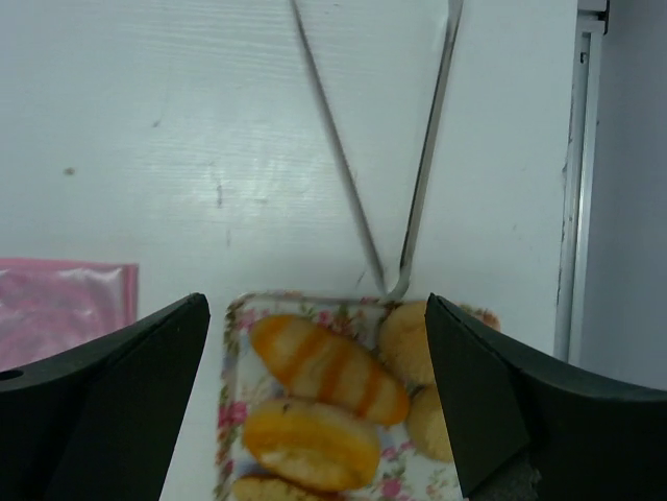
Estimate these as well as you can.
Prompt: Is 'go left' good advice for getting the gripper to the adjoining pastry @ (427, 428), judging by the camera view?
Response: no

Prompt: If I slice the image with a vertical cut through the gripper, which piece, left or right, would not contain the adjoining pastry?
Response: left

